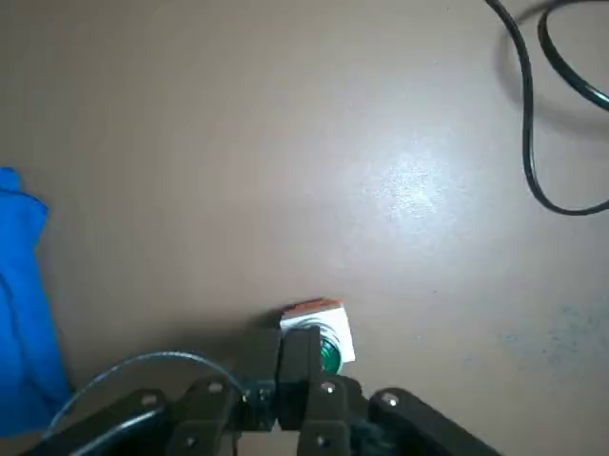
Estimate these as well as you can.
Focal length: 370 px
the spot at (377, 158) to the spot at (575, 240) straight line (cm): 14.1
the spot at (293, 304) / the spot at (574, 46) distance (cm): 24.0
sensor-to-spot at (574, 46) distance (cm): 22.6
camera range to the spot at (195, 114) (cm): 23.7
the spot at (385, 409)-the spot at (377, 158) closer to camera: spot at (385, 409)
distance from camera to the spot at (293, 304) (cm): 24.8
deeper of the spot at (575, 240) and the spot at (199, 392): spot at (575, 240)
